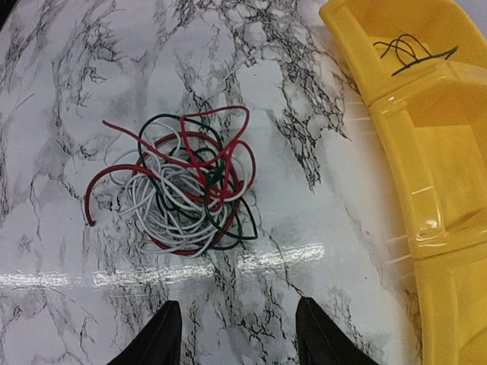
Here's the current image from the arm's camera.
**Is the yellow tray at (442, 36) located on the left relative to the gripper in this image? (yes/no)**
No

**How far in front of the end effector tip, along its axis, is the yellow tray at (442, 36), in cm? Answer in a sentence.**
For the fingertips to be even with the yellow tray at (442, 36), the arm must advance 21.1 cm.

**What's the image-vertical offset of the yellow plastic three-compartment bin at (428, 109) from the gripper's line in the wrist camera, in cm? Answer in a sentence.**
In the end effector frame, the vertical misalignment between the approach axis and the yellow plastic three-compartment bin at (428, 109) is 6.4 cm up.

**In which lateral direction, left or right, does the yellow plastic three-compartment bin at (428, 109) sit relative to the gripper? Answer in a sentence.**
The yellow plastic three-compartment bin at (428, 109) lies to the gripper's right.

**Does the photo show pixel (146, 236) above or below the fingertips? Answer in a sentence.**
In the photo, pixel (146, 236) is above the fingertips.

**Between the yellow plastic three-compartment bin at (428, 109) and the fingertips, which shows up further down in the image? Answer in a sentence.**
The fingertips are further down in the image.

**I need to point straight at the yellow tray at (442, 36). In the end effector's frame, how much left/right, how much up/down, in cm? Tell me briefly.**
It's 25.2 cm right and 15.1 cm up.

